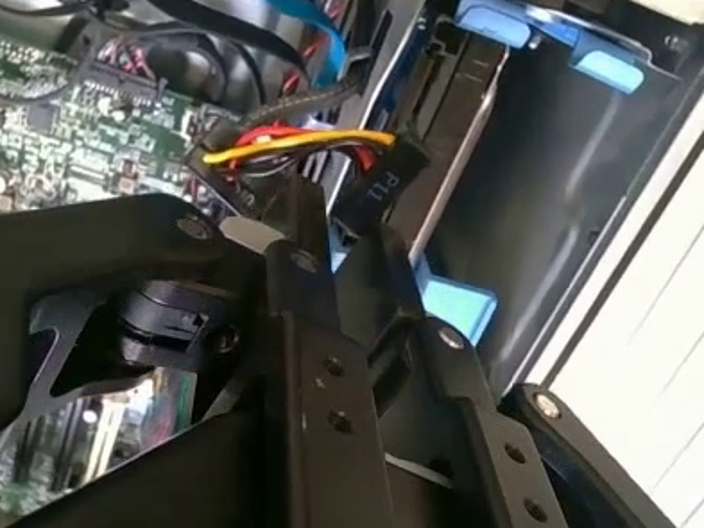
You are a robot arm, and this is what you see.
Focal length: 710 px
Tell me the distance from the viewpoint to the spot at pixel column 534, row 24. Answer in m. 0.184
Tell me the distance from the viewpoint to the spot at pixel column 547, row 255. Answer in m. 0.217
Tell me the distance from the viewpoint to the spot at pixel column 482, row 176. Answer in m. 0.279
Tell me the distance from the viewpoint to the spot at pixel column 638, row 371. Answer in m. 0.432
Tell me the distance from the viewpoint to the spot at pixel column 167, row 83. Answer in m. 0.303
